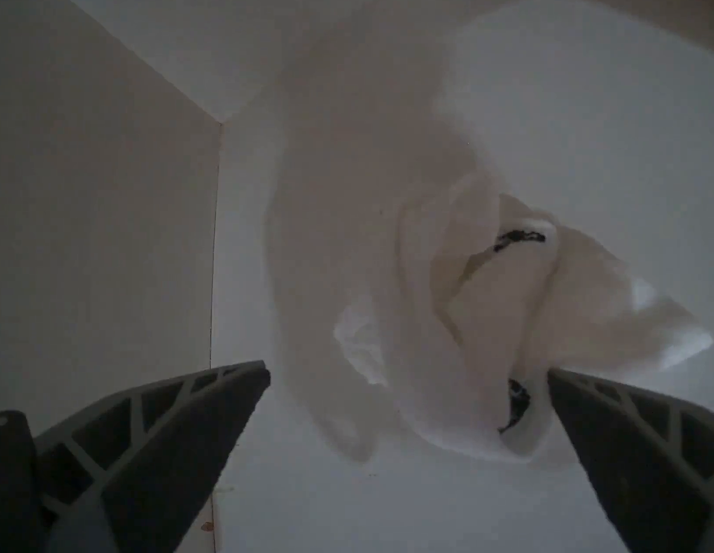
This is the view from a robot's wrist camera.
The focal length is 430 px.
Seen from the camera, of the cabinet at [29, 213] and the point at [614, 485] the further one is the cabinet at [29, 213].
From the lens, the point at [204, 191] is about fifteen inches away.
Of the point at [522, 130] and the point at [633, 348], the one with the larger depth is the point at [522, 130].
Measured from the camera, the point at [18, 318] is eight inches away.
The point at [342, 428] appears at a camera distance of eight inches.
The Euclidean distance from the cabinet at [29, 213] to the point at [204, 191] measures six inches.
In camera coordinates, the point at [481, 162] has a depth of eight inches.
